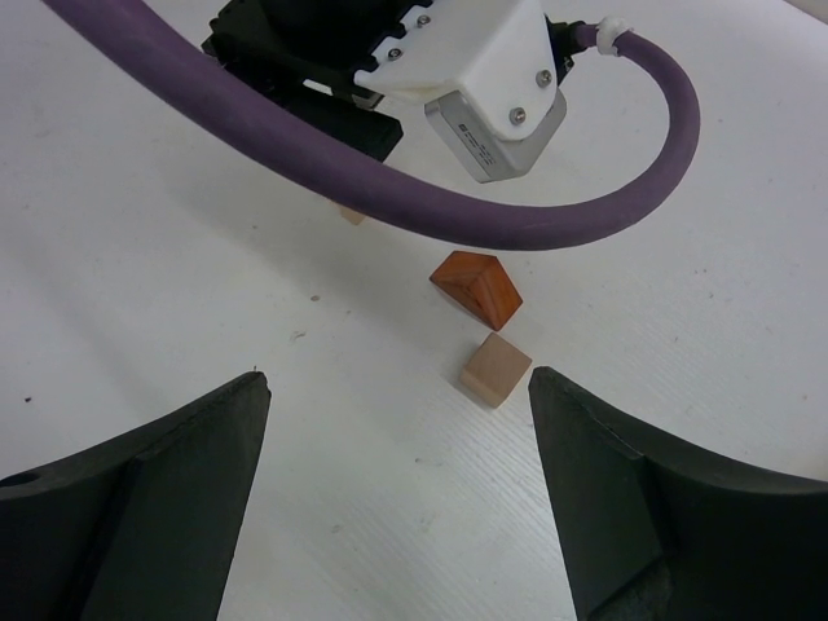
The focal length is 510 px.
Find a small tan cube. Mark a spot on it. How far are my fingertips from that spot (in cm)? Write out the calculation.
Where the fingertips would meet: at (398, 380), depth ≈ 14.9 cm
Small tan cube: at (498, 365), depth ≈ 29.8 cm
Ahead = object depth − fingertip depth = 29.8 − 14.9 = 14.9 cm
Right of the fingertips ≈ 5.3 cm
Down from the fingertips ≈ 1.1 cm
Total distance = √(ahead² + right² + down²) = √(14.9² + 5.3² + 1.1²) = 15.9 cm
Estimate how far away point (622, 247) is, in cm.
36.1
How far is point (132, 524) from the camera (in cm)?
7.9
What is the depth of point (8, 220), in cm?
35.3
